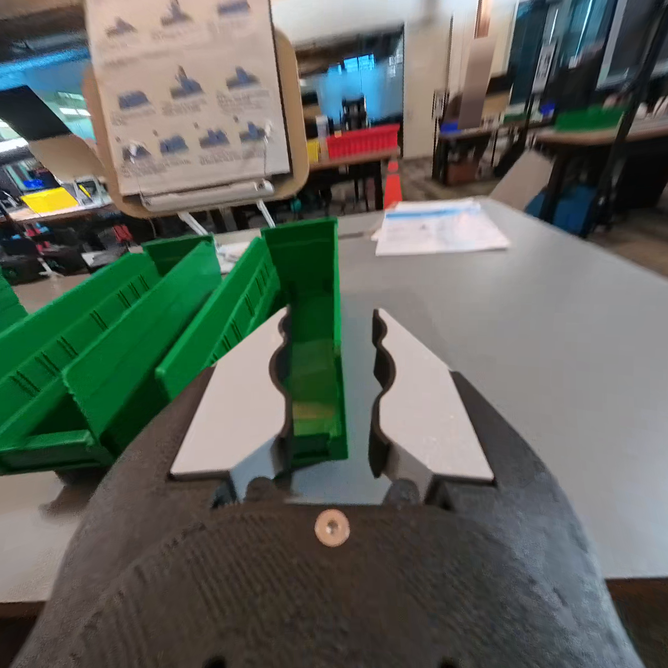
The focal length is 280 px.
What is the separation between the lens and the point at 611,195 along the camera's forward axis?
2.098m

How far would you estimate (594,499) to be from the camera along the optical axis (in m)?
0.166

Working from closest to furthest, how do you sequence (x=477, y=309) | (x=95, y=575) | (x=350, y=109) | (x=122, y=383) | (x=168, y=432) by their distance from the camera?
(x=95, y=575) < (x=168, y=432) < (x=122, y=383) < (x=477, y=309) < (x=350, y=109)

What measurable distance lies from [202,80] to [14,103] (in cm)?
184.7

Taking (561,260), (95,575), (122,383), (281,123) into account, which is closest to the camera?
(95,575)

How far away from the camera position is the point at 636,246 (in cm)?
187.0

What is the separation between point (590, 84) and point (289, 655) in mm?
3237

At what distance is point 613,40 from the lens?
2.505ft

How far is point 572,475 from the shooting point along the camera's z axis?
0.585ft

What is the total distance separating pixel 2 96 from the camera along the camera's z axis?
1.362m

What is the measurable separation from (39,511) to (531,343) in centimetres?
43.5

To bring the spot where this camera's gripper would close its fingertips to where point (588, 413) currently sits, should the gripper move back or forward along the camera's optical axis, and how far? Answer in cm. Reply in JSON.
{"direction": "forward", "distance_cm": 5.7}

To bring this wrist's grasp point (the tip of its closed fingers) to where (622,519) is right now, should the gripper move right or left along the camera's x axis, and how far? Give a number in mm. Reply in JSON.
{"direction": "right", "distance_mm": 161}

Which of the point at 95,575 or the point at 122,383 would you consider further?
the point at 122,383

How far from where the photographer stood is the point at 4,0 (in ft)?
13.915

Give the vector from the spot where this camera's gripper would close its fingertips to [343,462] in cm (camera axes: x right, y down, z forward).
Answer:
(0.7, 10.9, 5.4)

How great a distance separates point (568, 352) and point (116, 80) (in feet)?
2.336

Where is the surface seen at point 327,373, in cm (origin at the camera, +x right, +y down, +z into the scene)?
(-0.6, 4.0, 28.2)

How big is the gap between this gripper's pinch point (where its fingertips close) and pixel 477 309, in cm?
25.0

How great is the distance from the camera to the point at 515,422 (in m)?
0.213

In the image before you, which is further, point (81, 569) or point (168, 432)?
point (168, 432)

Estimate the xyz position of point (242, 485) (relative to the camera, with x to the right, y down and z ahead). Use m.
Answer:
(-0.021, 0.035, 0.065)

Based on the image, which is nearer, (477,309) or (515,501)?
(515,501)

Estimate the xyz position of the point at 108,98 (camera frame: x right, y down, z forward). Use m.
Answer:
(-0.353, -0.368, 0.438)

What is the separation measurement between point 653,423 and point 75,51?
8.244 meters

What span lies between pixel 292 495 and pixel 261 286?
0.226 meters

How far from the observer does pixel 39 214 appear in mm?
1806
